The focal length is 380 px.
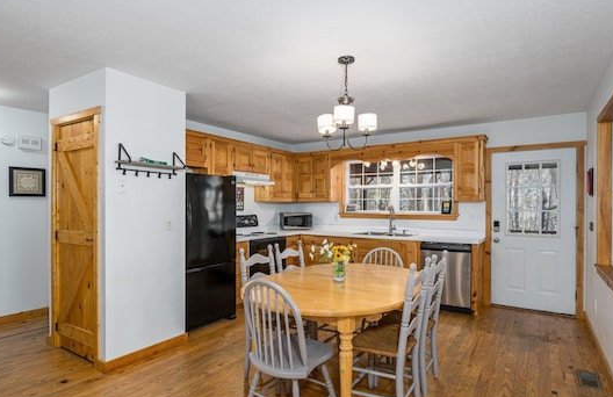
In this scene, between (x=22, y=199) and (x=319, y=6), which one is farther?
(x=22, y=199)

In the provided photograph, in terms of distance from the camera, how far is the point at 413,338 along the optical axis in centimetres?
241

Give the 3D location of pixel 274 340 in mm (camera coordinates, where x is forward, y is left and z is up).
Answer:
(2451, 207, -932)

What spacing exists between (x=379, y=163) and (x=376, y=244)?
55.8 inches

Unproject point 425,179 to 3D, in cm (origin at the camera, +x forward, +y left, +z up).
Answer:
(538, -170, 27)

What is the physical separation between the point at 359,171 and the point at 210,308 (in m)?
3.14

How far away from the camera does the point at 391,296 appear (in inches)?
91.9

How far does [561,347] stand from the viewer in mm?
3326

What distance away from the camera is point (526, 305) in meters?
4.52

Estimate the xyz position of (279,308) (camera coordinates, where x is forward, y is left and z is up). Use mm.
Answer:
(2039, 146, -597)

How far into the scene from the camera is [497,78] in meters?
3.16

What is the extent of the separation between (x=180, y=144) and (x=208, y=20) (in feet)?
5.27

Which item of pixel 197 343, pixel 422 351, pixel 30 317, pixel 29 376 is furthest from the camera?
pixel 30 317

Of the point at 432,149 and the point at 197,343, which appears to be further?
the point at 432,149

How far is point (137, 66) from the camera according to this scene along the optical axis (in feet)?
9.96

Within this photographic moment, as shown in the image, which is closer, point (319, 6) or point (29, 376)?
point (319, 6)

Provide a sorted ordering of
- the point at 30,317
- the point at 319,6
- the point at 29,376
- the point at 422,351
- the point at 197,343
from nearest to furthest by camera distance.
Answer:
the point at 319,6 < the point at 422,351 < the point at 29,376 < the point at 197,343 < the point at 30,317

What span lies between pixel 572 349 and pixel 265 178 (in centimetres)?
393

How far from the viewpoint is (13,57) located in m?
2.88

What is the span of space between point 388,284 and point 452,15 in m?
1.73

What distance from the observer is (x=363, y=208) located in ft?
19.4

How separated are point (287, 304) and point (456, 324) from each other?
9.18ft

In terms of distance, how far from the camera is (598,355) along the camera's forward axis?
10.1 feet
